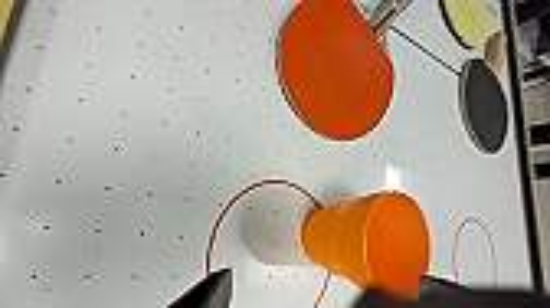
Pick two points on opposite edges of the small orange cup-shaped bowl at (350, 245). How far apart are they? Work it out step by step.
Real size: about 9.8 cm
Edges: (306, 245), (427, 245)
Size in pixels = 427 - 306 = 121 px
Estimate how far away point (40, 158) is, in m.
0.173
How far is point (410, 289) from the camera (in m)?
0.227
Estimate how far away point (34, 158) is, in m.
0.171
